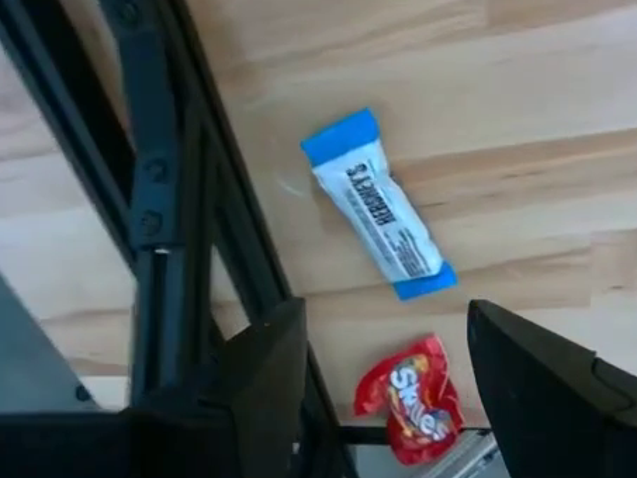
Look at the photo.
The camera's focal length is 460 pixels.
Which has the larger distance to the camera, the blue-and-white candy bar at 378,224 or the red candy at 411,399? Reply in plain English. The red candy is further.
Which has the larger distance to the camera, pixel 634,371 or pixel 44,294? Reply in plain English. Pixel 44,294 is further.
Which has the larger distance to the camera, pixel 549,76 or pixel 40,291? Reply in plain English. Pixel 40,291 is further.
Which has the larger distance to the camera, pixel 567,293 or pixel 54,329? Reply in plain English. Pixel 54,329 is further.
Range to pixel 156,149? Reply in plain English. 17.3 cm or so.
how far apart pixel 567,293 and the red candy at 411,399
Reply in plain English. Best guess: 10.3 cm.
